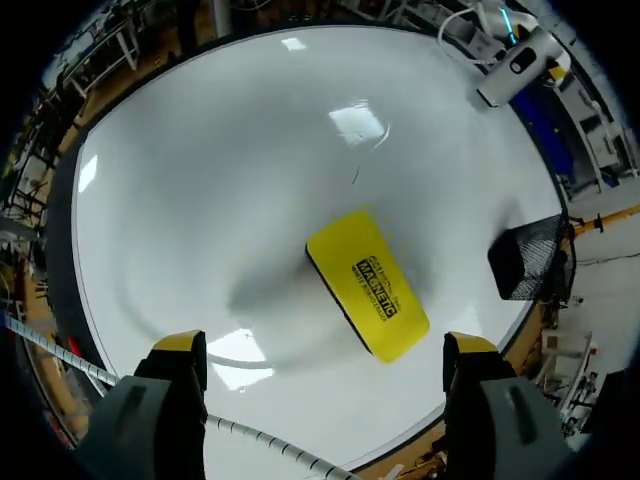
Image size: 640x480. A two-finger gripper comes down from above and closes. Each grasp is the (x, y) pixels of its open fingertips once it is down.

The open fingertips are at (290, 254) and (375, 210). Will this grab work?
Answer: No

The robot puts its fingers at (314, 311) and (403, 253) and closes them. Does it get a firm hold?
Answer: Yes

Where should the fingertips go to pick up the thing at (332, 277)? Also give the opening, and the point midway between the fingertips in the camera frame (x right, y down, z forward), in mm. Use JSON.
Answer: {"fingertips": [[327, 315], [401, 265]], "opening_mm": 72, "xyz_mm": [32, 35, 157]}

